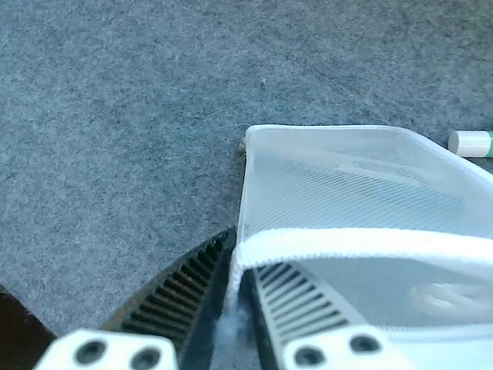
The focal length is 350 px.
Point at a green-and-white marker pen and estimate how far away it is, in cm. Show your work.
Pixel: (470, 144)
Edges: (470, 131), (470, 156)
Apparent size = 156 − 131 = 25 px
Real size ≈ 1.9 cm
Distance from the camera = focal length × real size / apparent size = 350 × 1.9 / 25 = 26.6 cm
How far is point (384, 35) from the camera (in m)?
0.31
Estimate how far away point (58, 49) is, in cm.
34.4
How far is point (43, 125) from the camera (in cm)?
32.6
